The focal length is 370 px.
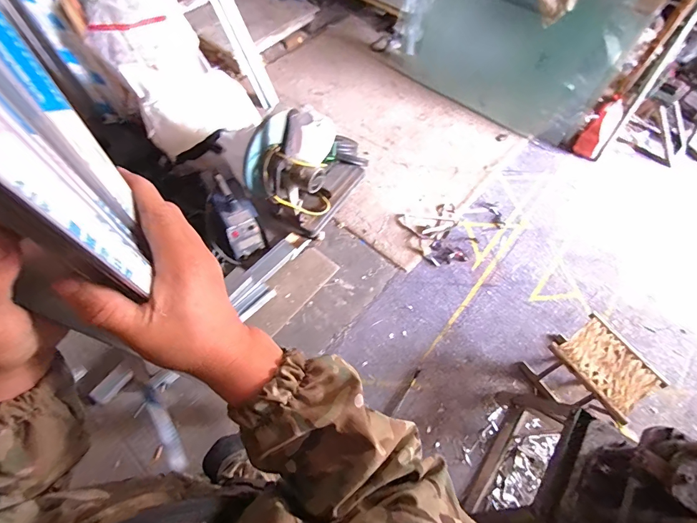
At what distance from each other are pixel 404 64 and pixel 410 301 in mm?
1705

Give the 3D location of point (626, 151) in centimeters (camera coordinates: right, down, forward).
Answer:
(150.6, -59.4, 200.9)

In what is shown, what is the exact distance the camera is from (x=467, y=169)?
2018 millimetres

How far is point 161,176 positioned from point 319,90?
3.619ft

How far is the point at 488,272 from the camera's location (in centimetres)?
170.8

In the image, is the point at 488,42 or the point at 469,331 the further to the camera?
the point at 488,42

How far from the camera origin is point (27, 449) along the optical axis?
0.841 feet

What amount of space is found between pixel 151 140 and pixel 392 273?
4.331 feet

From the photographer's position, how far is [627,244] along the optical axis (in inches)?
71.54

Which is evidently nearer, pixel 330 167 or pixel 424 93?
pixel 330 167

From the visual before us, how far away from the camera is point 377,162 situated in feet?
6.652

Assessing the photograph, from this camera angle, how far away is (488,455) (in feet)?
4.134

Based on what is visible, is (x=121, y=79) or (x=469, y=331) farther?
(x=121, y=79)

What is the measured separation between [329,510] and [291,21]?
2.875 metres

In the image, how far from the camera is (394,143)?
6.939ft

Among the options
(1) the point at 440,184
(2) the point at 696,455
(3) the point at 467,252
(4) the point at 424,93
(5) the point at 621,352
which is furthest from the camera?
(4) the point at 424,93

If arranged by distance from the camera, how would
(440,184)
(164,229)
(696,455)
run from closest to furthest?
(164,229)
(696,455)
(440,184)

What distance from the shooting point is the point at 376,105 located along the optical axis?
2258 mm

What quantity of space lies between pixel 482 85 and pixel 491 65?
0.113 metres

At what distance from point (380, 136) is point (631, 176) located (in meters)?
1.347

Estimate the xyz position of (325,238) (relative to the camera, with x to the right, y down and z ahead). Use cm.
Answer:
(-11.1, -11.3, 178.6)

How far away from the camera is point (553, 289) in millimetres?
1688

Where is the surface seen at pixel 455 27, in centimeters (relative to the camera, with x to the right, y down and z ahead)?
(62.1, -135.9, 215.4)
